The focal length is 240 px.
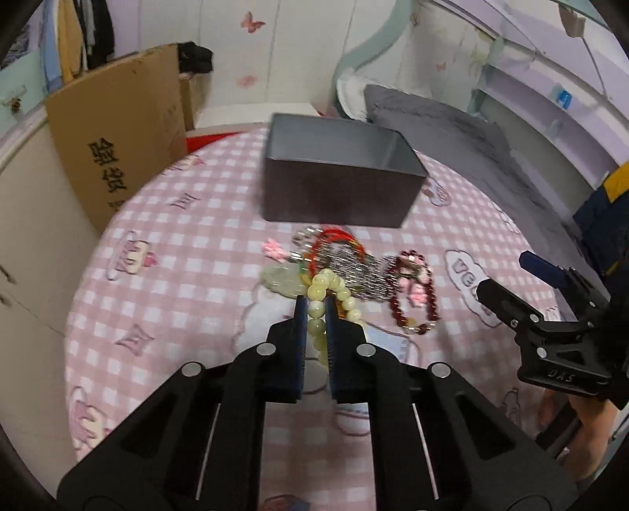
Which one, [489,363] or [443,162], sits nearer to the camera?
[489,363]

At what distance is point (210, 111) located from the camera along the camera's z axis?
1.066 metres

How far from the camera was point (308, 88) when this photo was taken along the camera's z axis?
120.0cm

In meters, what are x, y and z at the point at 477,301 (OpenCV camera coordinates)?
(0.157, 0.058, 0.195)

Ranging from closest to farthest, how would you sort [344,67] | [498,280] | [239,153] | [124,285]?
[124,285], [498,280], [239,153], [344,67]

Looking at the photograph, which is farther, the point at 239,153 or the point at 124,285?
the point at 239,153

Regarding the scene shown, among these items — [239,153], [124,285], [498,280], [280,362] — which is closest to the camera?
[280,362]

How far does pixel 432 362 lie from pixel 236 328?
146mm

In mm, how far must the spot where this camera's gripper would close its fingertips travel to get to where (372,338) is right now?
62

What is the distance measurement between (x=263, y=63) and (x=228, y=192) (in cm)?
120.6

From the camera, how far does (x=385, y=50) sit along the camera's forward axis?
1045mm

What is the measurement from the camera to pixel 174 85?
2.063 feet

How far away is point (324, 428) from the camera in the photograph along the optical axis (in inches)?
4.61

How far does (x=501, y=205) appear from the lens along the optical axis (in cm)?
69.5

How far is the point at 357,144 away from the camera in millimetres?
258

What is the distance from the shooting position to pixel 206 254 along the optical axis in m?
0.186

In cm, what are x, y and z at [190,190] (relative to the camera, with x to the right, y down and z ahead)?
(-13.3, -5.4, 22.8)

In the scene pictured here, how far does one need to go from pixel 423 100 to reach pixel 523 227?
859mm

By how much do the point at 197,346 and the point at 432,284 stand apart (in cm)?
19.2

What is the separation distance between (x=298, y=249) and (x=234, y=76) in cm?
128.8

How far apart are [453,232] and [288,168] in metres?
0.200

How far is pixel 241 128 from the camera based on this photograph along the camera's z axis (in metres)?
1.003

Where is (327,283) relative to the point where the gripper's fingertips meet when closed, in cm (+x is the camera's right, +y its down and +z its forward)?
(0.6, -1.2, 0.4)

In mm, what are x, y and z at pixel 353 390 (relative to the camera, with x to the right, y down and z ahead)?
(12, 46, 64)

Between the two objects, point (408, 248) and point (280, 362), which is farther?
point (408, 248)

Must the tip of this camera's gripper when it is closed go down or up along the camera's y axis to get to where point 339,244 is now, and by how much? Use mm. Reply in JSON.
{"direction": "up", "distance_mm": 33}

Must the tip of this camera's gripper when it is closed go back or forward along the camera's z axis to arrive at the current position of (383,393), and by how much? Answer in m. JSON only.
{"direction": "back", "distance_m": 0.074}
